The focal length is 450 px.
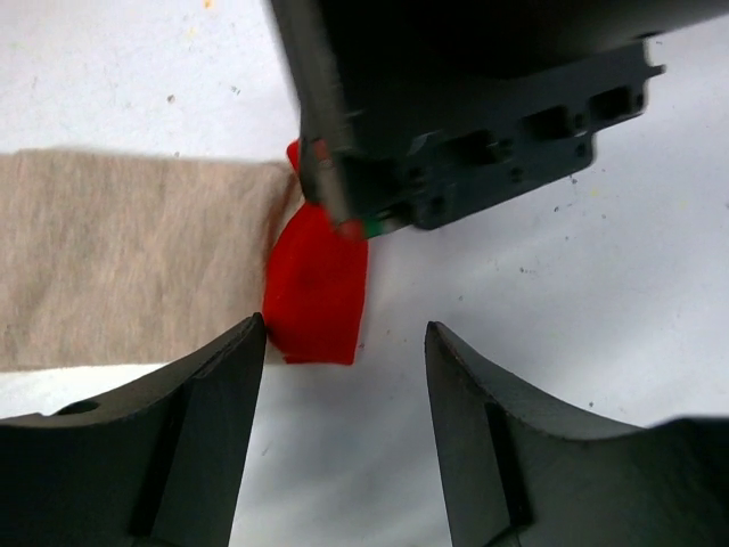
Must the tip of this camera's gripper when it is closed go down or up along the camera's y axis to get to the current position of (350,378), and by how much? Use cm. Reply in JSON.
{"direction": "down", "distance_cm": 2.3}

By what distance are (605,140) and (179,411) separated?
20.1 cm

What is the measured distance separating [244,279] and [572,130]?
0.13 meters

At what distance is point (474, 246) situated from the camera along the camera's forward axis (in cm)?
18.7

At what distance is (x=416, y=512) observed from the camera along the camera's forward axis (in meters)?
0.18

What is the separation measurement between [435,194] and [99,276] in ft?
0.49

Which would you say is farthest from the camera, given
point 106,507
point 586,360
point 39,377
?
point 586,360

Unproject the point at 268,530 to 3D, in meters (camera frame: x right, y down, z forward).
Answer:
(-0.037, 0.099, 0.172)

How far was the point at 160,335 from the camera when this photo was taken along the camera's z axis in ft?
0.57

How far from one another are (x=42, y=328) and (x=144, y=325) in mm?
38

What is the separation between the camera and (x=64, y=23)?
0.18 m

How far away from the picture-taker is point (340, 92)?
2.49 inches

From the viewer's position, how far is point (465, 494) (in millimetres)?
92

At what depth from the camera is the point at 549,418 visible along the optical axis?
0.07m

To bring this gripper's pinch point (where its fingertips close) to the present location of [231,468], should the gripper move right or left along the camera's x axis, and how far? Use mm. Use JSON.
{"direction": "left", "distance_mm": 28}

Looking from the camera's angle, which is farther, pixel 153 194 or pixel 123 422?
pixel 153 194

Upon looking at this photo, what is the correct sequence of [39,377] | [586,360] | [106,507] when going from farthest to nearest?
[586,360] > [39,377] > [106,507]

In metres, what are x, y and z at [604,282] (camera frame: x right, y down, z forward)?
(0.104, 0.002, 0.191)

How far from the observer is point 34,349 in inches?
6.61

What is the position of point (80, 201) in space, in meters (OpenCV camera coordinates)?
(-0.111, -0.030, 0.173)

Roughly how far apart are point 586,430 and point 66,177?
0.637 ft

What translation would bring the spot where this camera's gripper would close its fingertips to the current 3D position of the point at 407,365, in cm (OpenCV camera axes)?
(2.4, 1.8, 3.2)

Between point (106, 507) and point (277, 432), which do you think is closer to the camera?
point (106, 507)

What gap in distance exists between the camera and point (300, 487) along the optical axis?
0.17 metres

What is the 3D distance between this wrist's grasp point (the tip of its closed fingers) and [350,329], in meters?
0.02

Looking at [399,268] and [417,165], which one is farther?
[399,268]

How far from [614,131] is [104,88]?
0.22 metres
